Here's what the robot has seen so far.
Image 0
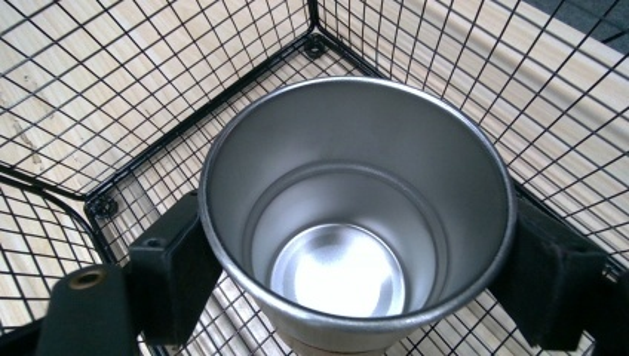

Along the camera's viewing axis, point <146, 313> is 6 cm out.
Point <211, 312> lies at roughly 18 cm from the camera.
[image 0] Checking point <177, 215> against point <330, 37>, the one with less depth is point <177, 215>.
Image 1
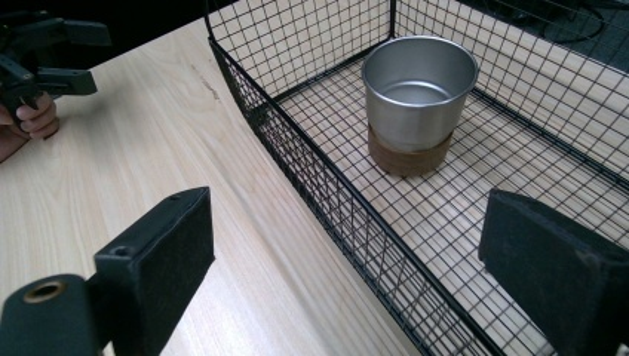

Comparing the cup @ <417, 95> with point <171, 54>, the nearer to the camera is the cup @ <417, 95>.
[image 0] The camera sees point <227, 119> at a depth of 22 cm.
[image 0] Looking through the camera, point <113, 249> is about 20 cm away.
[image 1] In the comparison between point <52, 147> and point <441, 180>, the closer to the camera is point <441, 180>.
